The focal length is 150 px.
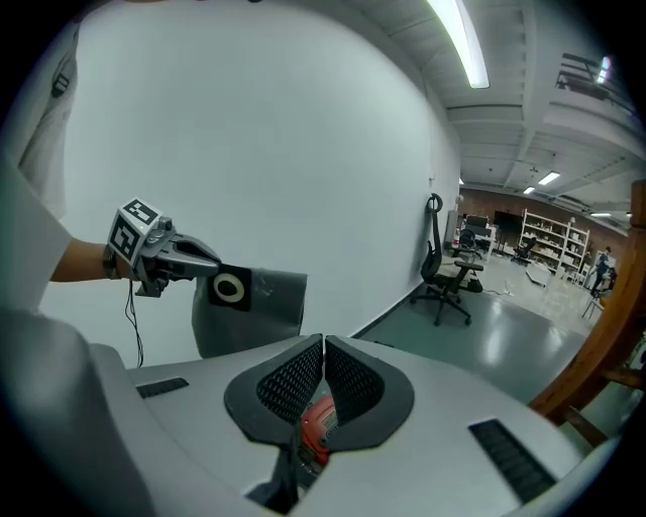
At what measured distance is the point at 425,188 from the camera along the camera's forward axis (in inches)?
45.12

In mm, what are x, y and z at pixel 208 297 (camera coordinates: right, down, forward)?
(-209, 68, 229)

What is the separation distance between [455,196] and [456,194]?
0.084m

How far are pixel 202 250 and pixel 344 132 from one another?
70.9 cm

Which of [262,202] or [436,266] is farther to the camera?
[436,266]

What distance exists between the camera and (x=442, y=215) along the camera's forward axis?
1654 millimetres

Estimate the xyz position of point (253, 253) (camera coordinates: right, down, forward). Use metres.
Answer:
(-0.251, -0.019, 0.505)

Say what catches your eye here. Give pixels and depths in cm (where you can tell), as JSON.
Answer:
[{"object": "white ring", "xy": [230, 288]}, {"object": "office chair", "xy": [445, 273], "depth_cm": 110.2}]

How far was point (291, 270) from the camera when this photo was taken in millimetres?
616

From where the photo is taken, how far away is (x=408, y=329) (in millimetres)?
1164

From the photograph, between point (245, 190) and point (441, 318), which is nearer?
point (245, 190)

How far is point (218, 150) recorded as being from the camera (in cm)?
34.1

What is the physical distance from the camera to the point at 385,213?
877 millimetres

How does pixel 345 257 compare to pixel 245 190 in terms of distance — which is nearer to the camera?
pixel 245 190

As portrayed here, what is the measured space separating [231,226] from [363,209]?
2.016ft

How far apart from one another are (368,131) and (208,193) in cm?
77.8

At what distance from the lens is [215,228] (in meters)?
0.408

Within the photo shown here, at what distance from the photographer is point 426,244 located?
4.830 feet
